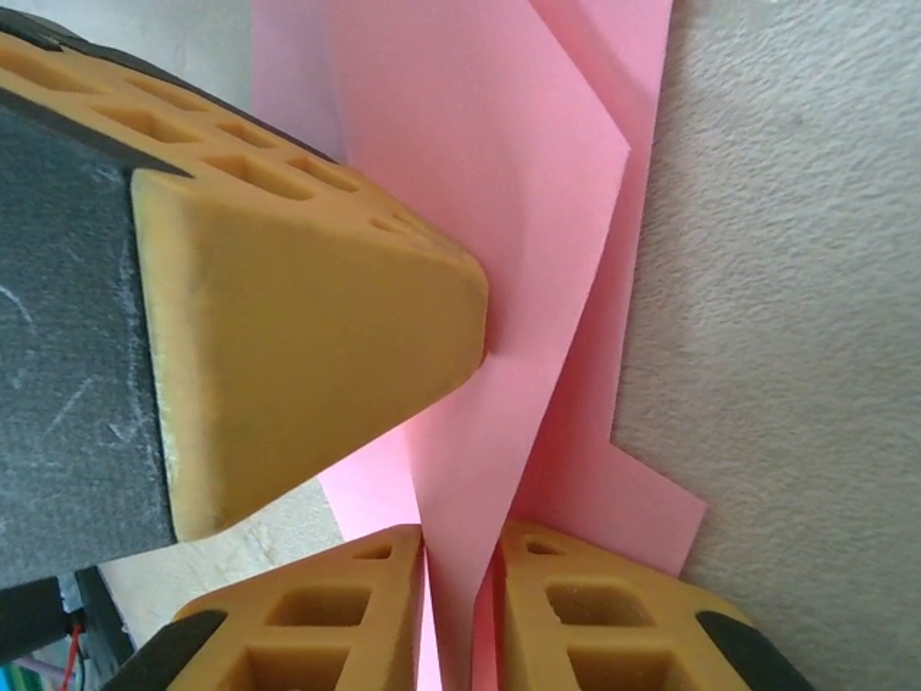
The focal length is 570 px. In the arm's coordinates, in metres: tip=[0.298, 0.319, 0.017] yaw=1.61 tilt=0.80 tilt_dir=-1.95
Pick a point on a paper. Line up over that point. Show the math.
Paper: pixel (490, 216)
Going straight down, the gripper lands at: (461, 546)
Error right in the image: about 0.006 m
Error up in the image: about 0.053 m
Image right, in the arm's axes = (cos(yaw), sin(yaw)) = (cos(1.61), sin(1.61)) = (-0.039, 0.999)
Image up, in the arm's axes = (-sin(yaw), cos(yaw)) = (-0.999, -0.039)
Move = error right * image right + error up * image up = 0.006 * (-0.039, 0.999) + 0.053 * (-0.999, -0.039) = (-0.053, 0.004) m
New position = tip + move = (0.298, 0.319) + (-0.053, 0.004) = (0.245, 0.323) m
Distance to move = sqrt((-0.053)^2 + 0.004^2) = 0.053 m
Lined up before moving (within 0.02 m)? 0.053 >= 0.02, so no
